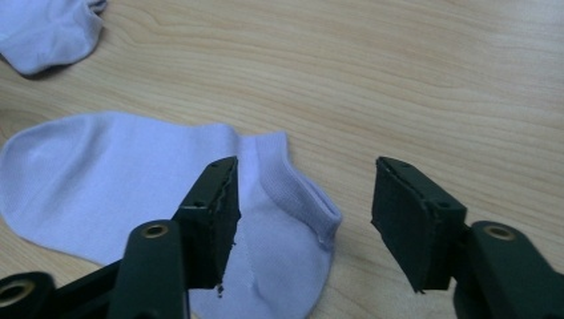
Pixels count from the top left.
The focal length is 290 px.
| point (89, 132) camera range | 6.6 inches |
| farther from camera (point (135, 52) vs point (164, 227)) | Point (135, 52) |
| point (272, 188) camera depth | 5.4 inches |
| point (65, 133) observed depth | 6.5 inches |
| farther one between point (281, 92) and point (150, 238) | Point (281, 92) |
